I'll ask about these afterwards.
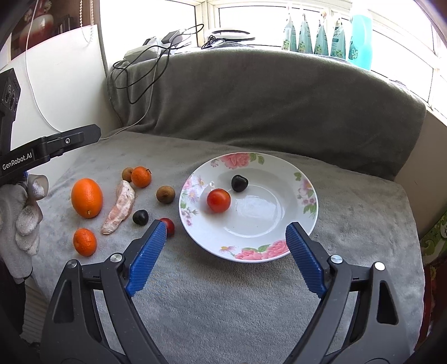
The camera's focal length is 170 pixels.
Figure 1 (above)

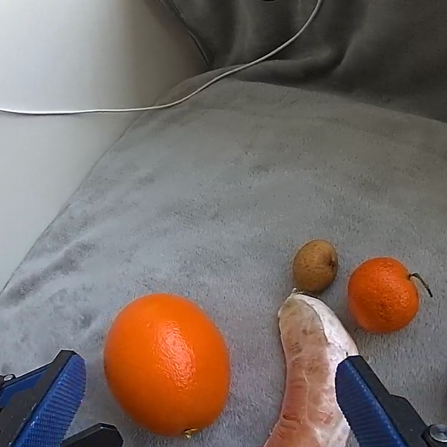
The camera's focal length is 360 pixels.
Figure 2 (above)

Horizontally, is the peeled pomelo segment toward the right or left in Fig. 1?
left

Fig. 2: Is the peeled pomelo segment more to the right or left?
right

